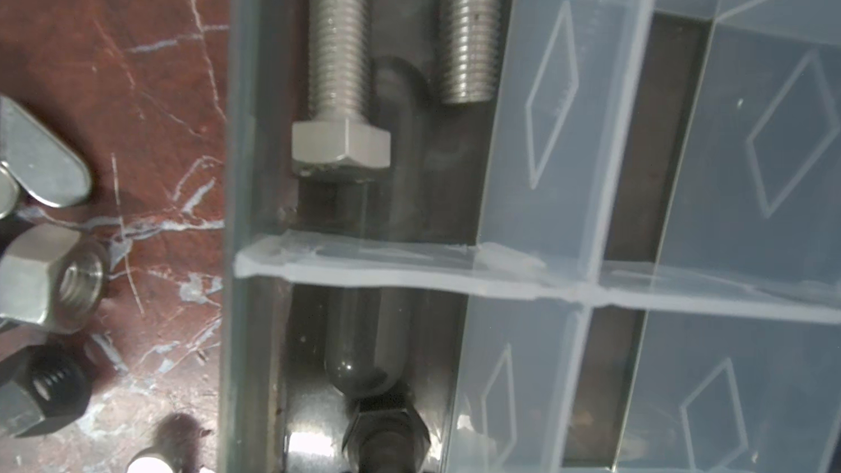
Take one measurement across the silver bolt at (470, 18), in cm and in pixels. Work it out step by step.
Physical size ≈ 1.5 cm
Edge pixels: (440, 17), (500, 20)
Size in pixels = √((500 − 440)² + (20 − 17)²) = 60 px
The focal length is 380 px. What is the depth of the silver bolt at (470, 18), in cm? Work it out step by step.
Depth = focal length × physical size ÷ size in pixels = 380 × 1.5 ÷ 60 = 9.5 cm
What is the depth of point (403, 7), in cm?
10.8
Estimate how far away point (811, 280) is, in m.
0.09
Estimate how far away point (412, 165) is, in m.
0.12
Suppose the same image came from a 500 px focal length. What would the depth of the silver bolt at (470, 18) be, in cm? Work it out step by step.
Depth = focal length × physical size ÷ size in pixels = 500 × 1.5 ÷ 60 = 12.5 cm
